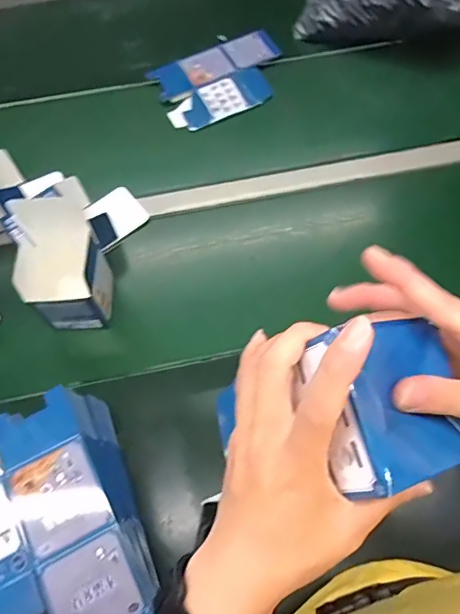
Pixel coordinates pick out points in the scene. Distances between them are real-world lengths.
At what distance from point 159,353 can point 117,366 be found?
6.5 centimetres

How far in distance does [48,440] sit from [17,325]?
25.2 centimetres

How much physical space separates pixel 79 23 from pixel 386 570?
97.2 centimetres

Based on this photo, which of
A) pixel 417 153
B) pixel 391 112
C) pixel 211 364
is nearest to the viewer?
pixel 211 364

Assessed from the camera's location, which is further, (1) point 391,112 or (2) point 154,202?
(1) point 391,112

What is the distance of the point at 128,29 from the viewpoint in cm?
84.3

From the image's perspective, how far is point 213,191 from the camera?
745 millimetres

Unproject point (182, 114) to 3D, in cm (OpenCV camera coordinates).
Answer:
(-8.1, -32.7, 78.3)

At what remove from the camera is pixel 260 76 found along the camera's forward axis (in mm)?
811

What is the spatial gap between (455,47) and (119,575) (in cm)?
94.3

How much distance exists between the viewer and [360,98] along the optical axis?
2.830ft

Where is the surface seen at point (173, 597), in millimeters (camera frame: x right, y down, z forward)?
(-29, 149, 236)

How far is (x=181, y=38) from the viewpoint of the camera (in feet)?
2.71

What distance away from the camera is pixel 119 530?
426 mm

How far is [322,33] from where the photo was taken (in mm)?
832

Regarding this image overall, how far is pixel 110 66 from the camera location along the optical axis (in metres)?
0.86

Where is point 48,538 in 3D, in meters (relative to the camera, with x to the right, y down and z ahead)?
(-0.168, 0.214, 0.425)

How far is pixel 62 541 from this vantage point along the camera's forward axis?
42.4cm

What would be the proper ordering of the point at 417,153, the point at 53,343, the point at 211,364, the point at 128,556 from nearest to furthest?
the point at 128,556 → the point at 211,364 → the point at 53,343 → the point at 417,153

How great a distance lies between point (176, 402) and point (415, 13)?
0.74 meters

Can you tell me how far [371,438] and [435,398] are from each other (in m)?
0.05

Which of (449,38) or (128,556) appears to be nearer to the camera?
(128,556)

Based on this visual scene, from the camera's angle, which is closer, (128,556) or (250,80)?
(128,556)
